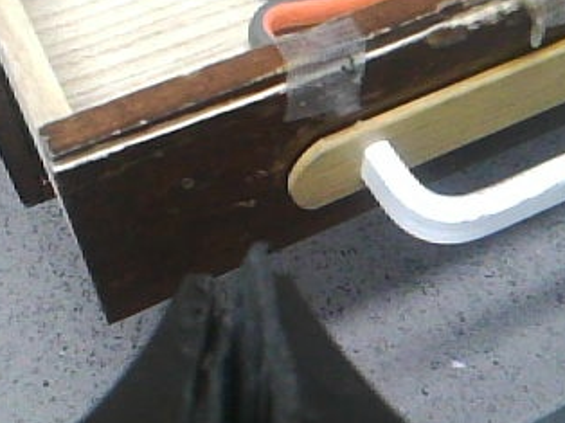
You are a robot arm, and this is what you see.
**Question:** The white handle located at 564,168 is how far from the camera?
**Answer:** 22.4 centimetres

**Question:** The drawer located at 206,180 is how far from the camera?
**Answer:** 20.7 centimetres

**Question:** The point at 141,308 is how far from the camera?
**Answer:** 24.1 centimetres

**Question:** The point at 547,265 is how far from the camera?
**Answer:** 37.8 centimetres

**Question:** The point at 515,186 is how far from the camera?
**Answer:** 21.9 centimetres

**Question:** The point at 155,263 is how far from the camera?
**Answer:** 22.6 centimetres

